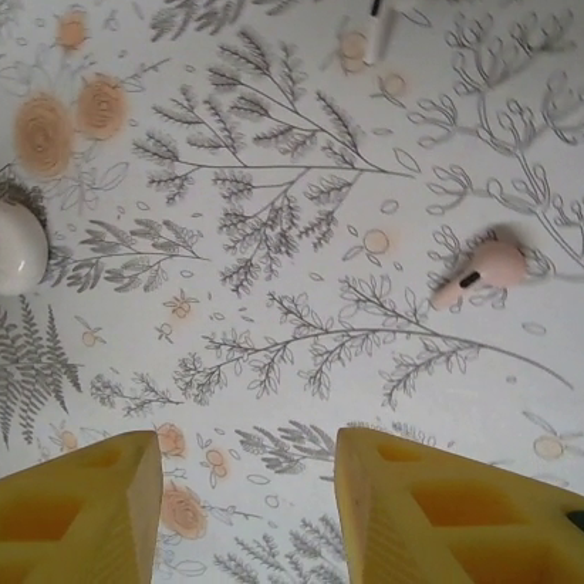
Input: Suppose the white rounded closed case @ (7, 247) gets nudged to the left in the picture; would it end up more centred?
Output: no
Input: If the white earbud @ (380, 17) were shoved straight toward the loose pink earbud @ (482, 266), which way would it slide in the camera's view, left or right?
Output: right
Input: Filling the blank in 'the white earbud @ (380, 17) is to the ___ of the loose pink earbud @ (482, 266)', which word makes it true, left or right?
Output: left
